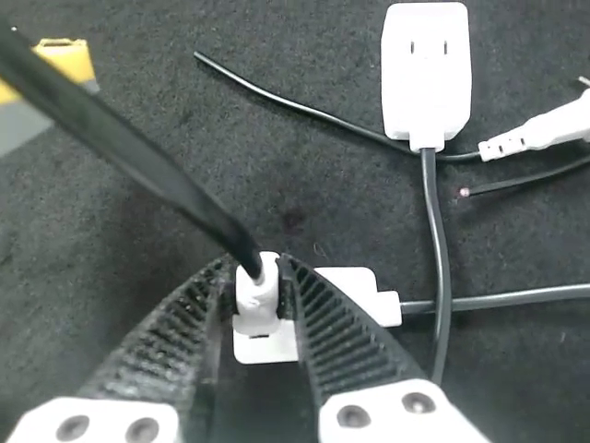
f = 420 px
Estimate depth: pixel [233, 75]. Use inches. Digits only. 7.1
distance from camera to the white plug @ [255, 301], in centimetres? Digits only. 11.9
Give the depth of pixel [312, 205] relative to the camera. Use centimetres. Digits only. 16.4
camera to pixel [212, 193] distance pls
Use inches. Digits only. 6.7
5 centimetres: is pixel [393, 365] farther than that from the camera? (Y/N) Y
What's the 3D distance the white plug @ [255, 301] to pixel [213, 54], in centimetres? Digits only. 11.8
